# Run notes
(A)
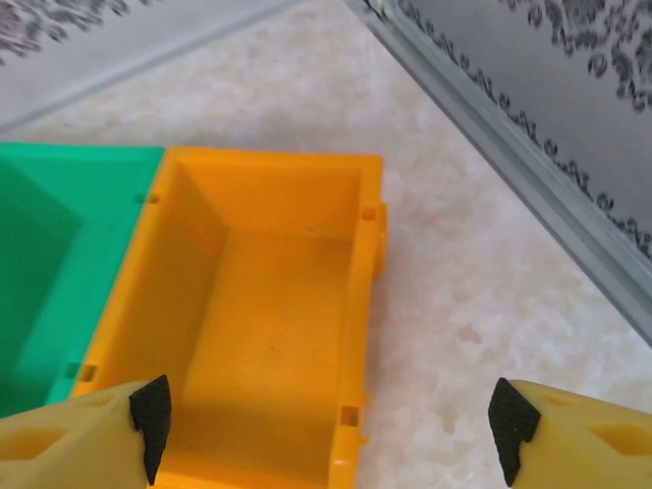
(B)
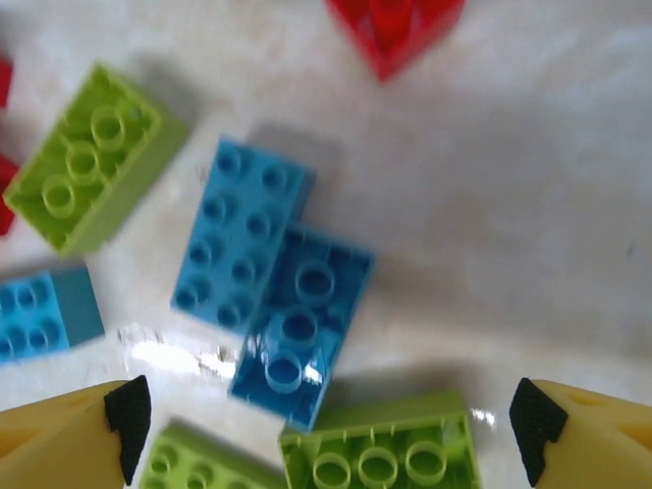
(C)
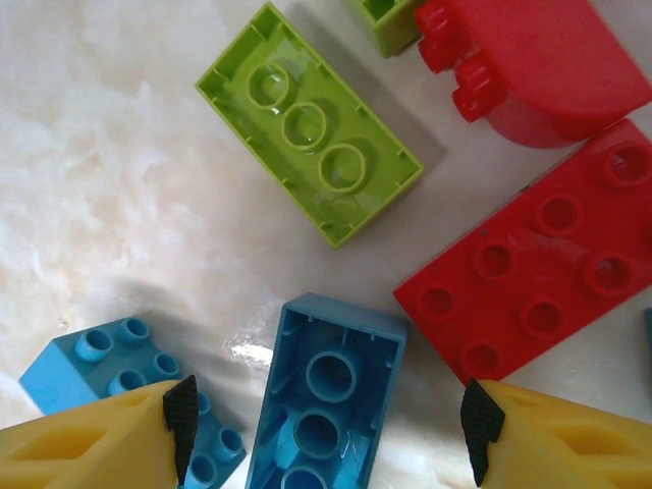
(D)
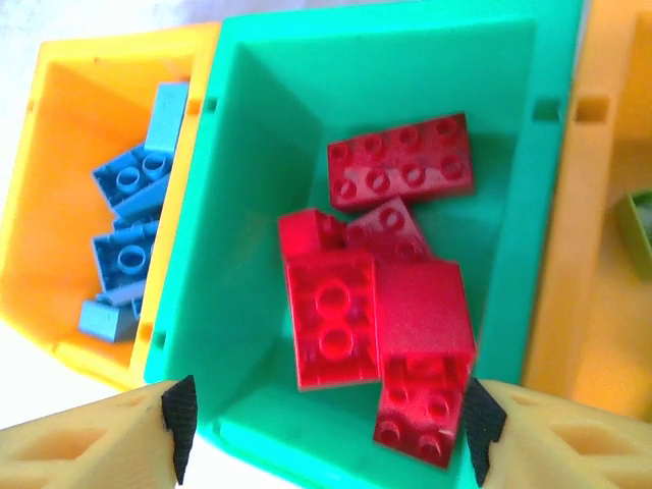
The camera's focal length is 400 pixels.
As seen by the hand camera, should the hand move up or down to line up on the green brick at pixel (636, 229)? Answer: Up.
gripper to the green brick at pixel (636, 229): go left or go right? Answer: Right.
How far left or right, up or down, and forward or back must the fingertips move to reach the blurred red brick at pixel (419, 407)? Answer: 3.7 cm to the right, 5.4 cm down and 4.6 cm forward.
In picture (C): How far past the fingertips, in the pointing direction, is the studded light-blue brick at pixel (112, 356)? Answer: Around 2.8 cm.
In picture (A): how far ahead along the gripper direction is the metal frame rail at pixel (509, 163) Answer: Around 22.1 cm.
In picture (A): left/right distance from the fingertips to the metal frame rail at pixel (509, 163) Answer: 13.5 cm to the right.
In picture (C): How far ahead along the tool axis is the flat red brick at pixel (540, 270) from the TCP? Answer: Around 1.1 cm.
